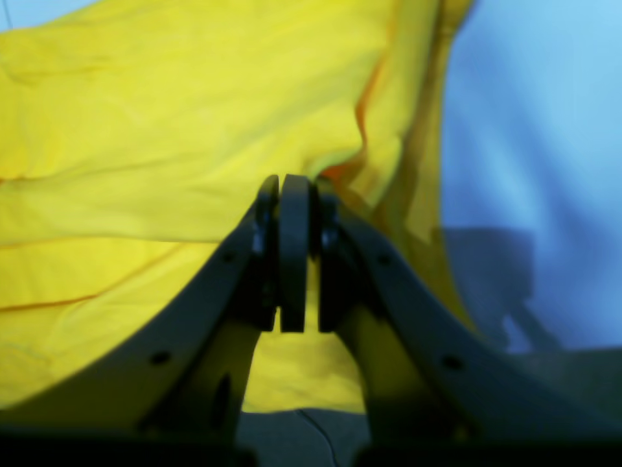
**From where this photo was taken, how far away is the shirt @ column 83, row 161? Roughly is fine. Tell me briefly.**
About 18 centimetres.

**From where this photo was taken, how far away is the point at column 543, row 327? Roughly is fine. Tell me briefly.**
About 18 centimetres.

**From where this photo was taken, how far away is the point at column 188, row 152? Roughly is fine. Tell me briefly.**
About 17 centimetres.

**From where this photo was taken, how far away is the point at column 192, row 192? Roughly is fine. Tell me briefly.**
About 18 centimetres.

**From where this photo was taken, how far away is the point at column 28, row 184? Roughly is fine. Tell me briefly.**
About 19 centimetres.

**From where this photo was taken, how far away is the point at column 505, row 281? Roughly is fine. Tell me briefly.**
About 17 centimetres.

